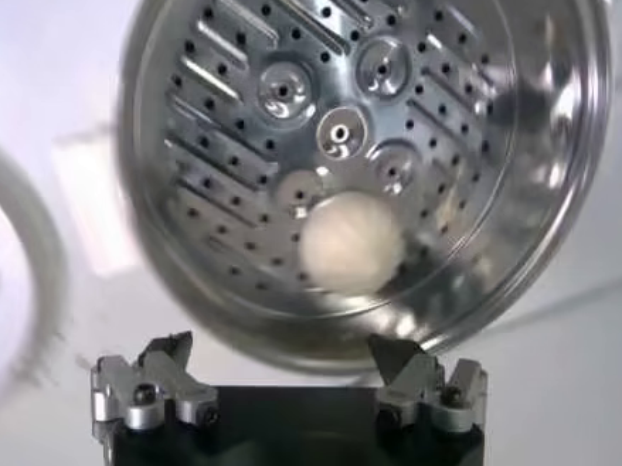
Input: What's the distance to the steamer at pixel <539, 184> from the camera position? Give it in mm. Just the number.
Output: 352
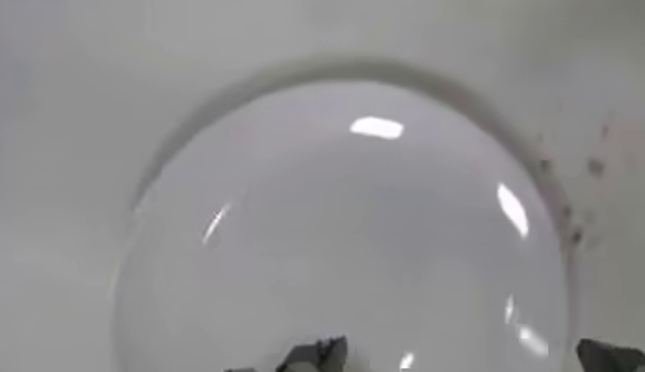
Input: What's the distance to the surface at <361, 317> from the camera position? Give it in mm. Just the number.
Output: 460
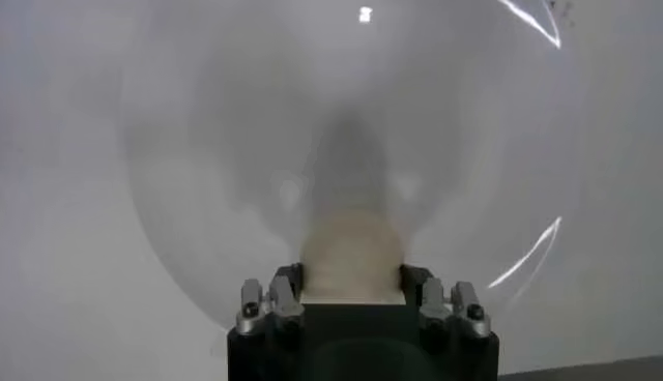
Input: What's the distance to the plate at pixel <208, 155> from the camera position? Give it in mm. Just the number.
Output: 239
